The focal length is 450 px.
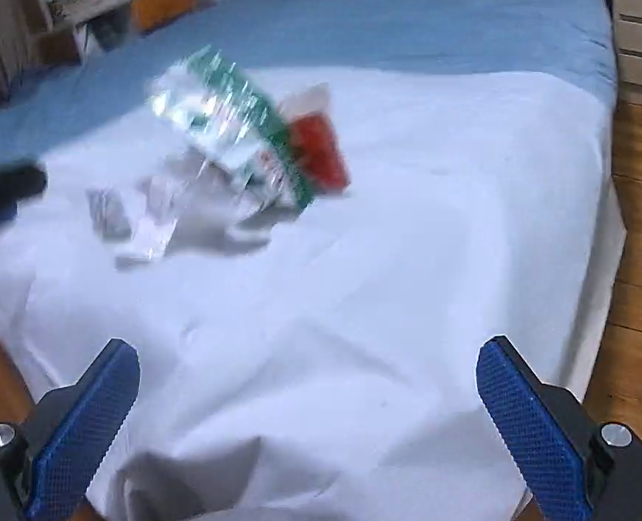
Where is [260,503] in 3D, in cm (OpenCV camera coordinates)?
(-3.1, 13.4, 22.0)

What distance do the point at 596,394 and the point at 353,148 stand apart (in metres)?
0.68

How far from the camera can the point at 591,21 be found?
0.89m

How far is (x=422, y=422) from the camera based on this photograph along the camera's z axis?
0.786 ft

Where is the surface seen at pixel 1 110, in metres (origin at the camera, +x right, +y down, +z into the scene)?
(-1.210, -0.539, 1.324)

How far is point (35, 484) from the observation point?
0.06 meters

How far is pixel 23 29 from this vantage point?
1813 millimetres

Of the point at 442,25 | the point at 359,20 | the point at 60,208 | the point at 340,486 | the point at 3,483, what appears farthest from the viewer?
the point at 359,20

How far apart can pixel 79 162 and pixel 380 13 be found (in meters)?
0.93

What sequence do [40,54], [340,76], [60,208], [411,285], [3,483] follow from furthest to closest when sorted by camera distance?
[40,54] → [340,76] → [60,208] → [411,285] → [3,483]

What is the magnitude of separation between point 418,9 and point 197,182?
40.73 inches

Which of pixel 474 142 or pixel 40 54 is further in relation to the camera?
pixel 40 54

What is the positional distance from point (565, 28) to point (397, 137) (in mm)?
675

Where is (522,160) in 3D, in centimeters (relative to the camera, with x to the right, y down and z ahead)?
(20.9, -10.0, 42.7)

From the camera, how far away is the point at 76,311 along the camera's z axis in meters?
0.34

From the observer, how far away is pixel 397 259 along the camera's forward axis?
1.090ft

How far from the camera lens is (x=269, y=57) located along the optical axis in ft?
3.18

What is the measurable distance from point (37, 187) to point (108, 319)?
0.17 metres

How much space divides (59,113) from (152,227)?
876 mm

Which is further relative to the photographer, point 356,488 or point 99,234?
point 99,234

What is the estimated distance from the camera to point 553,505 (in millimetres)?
73

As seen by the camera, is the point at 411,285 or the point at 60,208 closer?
the point at 411,285

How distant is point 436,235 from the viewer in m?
0.35
